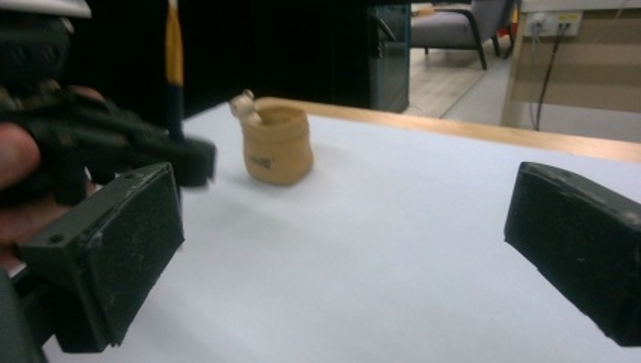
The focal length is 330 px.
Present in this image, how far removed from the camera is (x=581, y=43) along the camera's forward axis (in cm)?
121.0

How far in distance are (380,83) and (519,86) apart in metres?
0.652

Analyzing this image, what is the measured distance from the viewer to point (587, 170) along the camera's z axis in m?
0.347

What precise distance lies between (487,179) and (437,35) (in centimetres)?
326.8

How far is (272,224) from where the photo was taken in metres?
0.334

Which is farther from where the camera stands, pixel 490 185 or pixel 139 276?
pixel 490 185

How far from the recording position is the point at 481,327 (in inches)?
8.46

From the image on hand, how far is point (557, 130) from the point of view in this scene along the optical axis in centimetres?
189.7

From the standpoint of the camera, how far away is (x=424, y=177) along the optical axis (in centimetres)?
37.5

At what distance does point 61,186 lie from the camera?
0.163 m

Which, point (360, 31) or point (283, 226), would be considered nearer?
point (283, 226)

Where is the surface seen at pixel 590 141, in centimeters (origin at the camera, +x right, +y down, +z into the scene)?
(35.9, -5.3, 43.4)

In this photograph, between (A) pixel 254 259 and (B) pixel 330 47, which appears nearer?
(A) pixel 254 259

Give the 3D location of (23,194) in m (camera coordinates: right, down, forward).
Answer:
(-0.164, 0.007, 0.180)

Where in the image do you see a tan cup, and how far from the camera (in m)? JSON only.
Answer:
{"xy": [278, 144], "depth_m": 0.362}

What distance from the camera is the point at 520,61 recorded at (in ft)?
4.459

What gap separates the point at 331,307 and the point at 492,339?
10.7cm

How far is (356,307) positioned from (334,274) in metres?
0.036

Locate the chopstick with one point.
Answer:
(174, 52)
